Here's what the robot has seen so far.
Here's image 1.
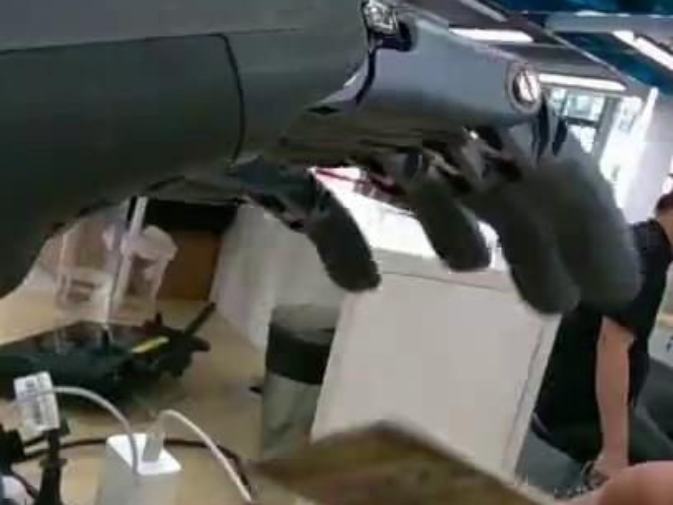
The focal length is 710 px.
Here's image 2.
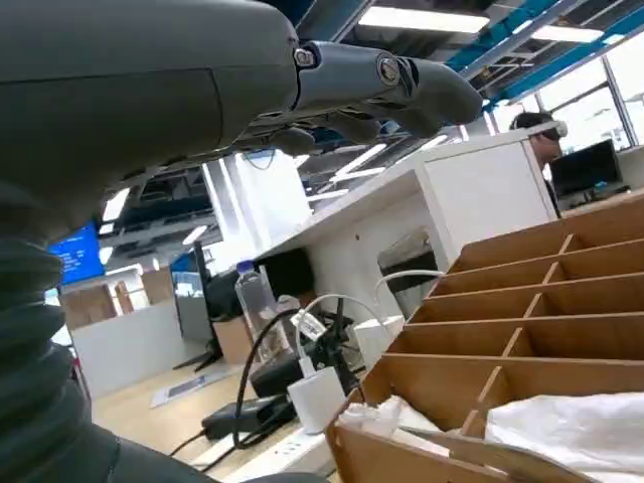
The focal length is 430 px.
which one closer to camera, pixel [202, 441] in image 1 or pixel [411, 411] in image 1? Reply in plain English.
Pixel [411, 411] in image 1 sits closer.
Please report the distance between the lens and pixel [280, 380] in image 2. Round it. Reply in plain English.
The depth is 61 centimetres.
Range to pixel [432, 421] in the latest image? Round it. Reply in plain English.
Roughly 23 centimetres from the viewpoint.
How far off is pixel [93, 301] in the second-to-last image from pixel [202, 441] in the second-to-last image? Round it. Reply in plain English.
Roughly 27 centimetres in a straight line.
